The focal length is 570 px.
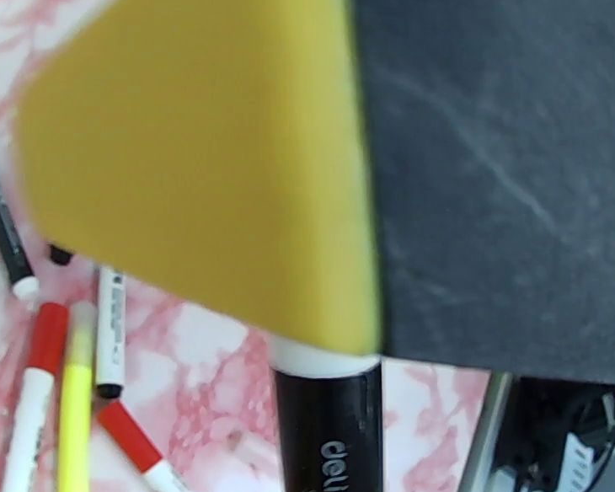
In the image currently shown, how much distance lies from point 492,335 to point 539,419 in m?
0.423

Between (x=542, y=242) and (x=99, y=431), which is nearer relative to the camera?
(x=542, y=242)

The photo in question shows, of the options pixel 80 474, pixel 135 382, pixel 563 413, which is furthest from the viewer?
pixel 563 413

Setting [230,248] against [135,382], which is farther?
[135,382]

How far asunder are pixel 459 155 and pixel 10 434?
0.910 ft

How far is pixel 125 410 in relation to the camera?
0.882 feet

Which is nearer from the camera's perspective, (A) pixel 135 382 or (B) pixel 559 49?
(B) pixel 559 49

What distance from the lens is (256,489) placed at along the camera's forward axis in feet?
0.961

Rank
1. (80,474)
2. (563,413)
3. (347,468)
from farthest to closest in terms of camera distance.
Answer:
(563,413)
(80,474)
(347,468)

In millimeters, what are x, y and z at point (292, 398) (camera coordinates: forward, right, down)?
(73, -2, 20)

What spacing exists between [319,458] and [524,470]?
0.379 meters

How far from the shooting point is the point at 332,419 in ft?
0.236

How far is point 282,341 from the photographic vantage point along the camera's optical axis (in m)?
0.070

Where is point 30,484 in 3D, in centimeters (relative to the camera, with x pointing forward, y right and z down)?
(22.6, -13.3, 11.1)

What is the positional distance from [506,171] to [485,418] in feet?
1.330

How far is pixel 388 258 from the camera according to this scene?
39 mm

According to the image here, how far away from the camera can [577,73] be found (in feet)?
0.128

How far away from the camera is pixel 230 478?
0.290 metres

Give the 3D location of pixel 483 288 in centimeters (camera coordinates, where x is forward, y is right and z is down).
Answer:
(4.1, 1.3, 0.3)

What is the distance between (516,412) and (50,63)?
431mm

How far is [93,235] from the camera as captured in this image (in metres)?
0.050

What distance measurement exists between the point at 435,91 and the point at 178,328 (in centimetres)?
30.0

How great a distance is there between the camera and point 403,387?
37.8 cm
